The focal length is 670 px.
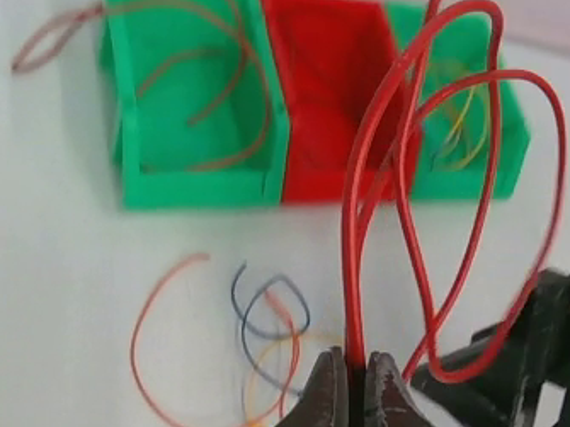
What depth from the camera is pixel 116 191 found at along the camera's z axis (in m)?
0.532

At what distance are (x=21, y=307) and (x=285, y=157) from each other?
0.216 m

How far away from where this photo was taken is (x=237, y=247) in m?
0.543

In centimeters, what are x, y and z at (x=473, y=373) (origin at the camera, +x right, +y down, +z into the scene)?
(9.8, 8.3, 33.2)

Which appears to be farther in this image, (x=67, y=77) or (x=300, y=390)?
(x=67, y=77)

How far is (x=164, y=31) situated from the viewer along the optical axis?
0.586 meters

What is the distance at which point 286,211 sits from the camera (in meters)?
0.575

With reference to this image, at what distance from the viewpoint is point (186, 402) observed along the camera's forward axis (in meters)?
0.471

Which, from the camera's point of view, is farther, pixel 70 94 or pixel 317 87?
pixel 317 87

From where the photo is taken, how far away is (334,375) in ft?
0.407

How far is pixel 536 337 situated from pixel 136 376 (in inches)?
11.31

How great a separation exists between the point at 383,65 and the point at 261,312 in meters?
0.246

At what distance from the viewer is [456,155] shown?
669 millimetres

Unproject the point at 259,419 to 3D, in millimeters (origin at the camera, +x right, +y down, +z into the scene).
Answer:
(-18, 148, 472)

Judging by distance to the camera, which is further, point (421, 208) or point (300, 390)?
point (421, 208)

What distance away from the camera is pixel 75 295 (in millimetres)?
484

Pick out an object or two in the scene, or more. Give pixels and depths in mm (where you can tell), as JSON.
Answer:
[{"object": "bins", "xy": [184, 181], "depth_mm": 508}, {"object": "red cable", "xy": [359, 240]}, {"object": "brown cable", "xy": [55, 29]}]

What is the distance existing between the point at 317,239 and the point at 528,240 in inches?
9.26
